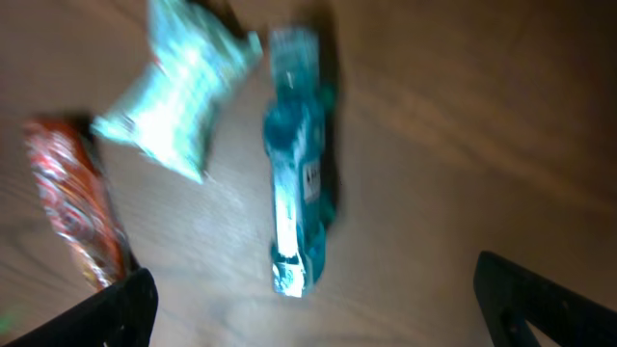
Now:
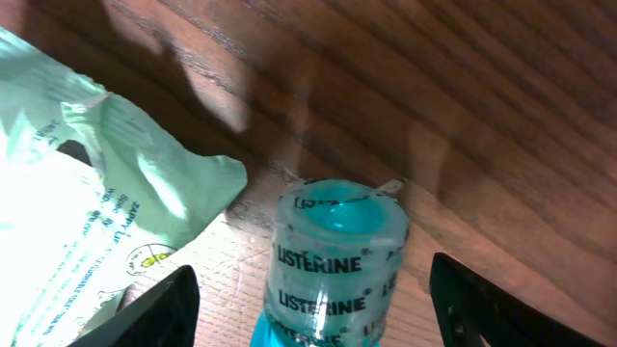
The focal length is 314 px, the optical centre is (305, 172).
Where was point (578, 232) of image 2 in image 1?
[436, 71]
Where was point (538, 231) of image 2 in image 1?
[414, 73]
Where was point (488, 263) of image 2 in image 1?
[393, 96]
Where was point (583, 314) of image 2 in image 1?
[462, 128]
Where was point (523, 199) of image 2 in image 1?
[399, 55]
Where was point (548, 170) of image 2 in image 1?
[406, 37]
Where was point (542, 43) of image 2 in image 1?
out of view
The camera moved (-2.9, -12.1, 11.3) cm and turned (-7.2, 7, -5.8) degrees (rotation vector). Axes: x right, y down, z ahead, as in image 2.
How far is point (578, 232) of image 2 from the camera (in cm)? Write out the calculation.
Same point in image 1: (436, 71)
Lens distortion: small
Corrected for the turn = (436, 71) rotated by (7.2, -7, 5.8) degrees = (409, 43)
Disparity in y = 43 - 232 = -189 px
Pixels from centre = 43 - 172 = -129 px
Depth = (focal length * move down - pixels from centre * move ahead) / disparity = (314 * (-12.1) - (-129) * 11.3) / (-189) = (-3799.4 - (-1457.7)) / (-189) = -2341.7 / (-189) = 12.4 cm
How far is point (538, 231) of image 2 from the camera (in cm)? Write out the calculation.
Same point in image 1: (414, 73)
Lens distortion: small
Corrected for the turn = (414, 73) rotated by (7.2, -7, 5.8) degrees = (388, 42)
Disparity in y = 42 - 231 = -189 px
Pixels from centre = 42 - 172 = -130 px
Depth = (focal length * move down - pixels from centre * move ahead) / disparity = (314 * (-12.1) - (-130) * 11.3) / (-189) = (-3799.4 - (-1469)) / (-189) = -2330.4 / (-189) = 12.3 cm
